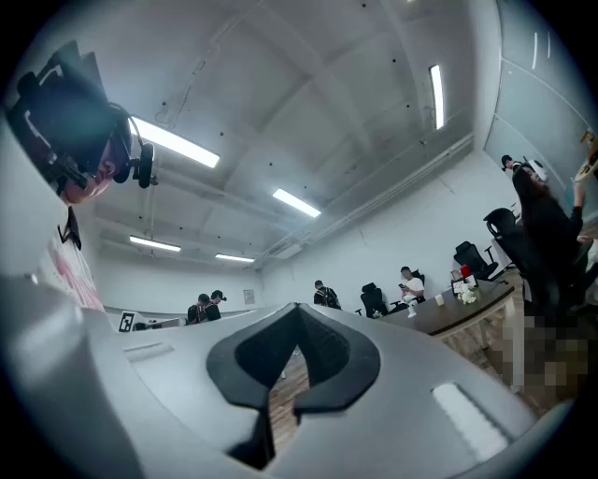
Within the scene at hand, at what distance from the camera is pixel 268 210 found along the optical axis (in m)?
3.497

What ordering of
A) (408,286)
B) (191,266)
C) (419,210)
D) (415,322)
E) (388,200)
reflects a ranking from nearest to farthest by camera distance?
(415,322), (408,286), (419,210), (388,200), (191,266)

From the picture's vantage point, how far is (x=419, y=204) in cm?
269.4

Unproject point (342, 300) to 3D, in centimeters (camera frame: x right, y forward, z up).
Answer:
(113.0, 341.2, -180.2)

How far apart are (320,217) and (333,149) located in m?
2.013

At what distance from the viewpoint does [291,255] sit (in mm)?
4762

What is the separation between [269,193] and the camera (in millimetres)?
3227

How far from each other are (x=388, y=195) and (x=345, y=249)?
1747mm

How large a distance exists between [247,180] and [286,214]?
1552 millimetres

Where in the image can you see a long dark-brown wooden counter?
(472, 305)

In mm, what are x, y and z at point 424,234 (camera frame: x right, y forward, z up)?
(2746, 2502, -47)

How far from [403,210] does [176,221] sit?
5522 millimetres

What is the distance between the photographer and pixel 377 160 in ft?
10.541

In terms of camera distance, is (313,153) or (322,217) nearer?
(313,153)

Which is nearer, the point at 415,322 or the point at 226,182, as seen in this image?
the point at 415,322

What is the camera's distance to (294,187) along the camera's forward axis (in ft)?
10.917

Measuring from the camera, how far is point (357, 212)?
3234 mm

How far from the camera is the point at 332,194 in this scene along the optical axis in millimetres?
3891
